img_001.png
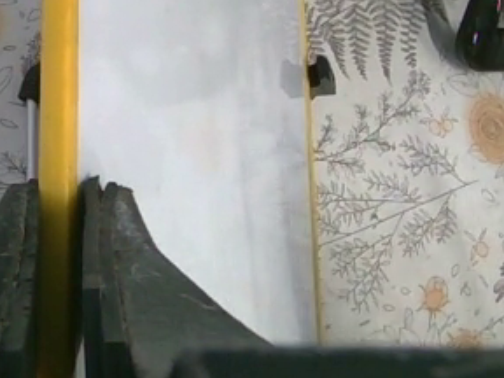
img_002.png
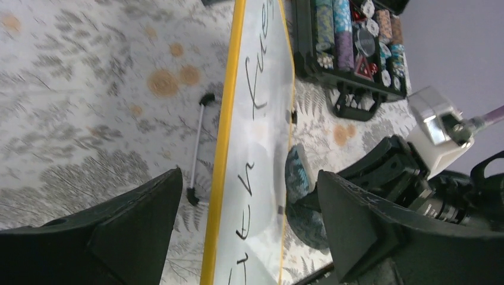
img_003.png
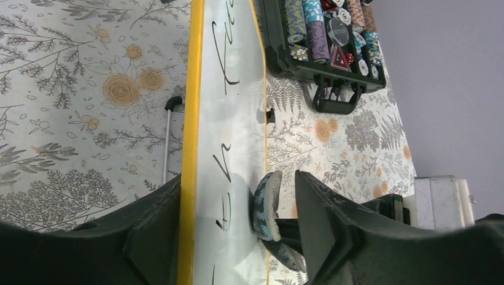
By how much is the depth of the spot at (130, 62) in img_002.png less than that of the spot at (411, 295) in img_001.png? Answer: 142 millimetres.
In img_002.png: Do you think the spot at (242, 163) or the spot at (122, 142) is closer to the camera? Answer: The spot at (242, 163).
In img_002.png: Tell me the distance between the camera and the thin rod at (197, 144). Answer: 353 millimetres.
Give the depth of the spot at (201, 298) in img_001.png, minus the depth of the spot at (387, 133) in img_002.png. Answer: -554 millimetres.
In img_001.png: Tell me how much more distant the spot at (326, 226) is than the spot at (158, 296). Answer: 342 millimetres.
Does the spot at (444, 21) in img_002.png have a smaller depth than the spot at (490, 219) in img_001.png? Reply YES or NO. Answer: NO.
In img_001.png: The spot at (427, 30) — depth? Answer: 492 millimetres.
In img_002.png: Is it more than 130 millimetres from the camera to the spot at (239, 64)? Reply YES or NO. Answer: YES.
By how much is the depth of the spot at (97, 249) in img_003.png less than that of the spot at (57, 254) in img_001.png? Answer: 72 millimetres.
